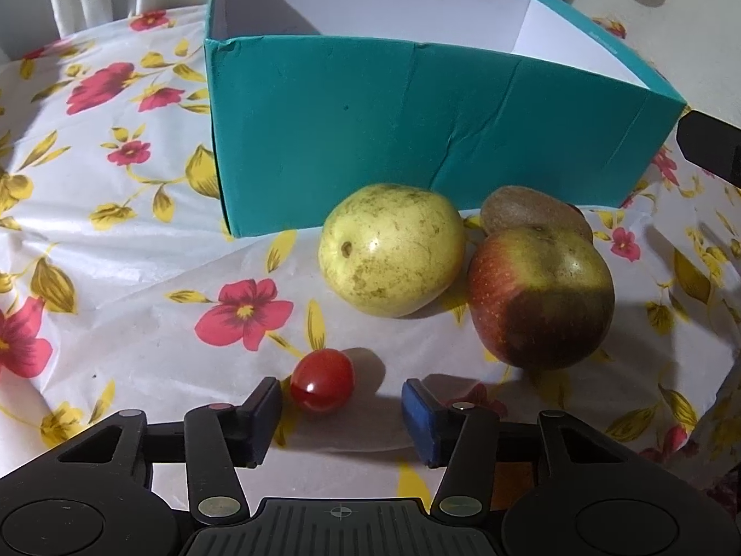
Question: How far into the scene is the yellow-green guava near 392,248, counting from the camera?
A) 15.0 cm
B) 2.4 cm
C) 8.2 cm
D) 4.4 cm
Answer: A

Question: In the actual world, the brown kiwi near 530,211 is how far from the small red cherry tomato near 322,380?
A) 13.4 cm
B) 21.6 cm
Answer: A

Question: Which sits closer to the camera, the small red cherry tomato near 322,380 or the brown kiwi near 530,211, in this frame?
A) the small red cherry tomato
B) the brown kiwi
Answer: A

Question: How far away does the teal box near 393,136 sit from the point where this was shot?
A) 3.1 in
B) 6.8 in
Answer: B

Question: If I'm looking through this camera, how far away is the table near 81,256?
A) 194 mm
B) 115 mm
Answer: A

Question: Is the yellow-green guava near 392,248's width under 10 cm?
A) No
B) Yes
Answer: B

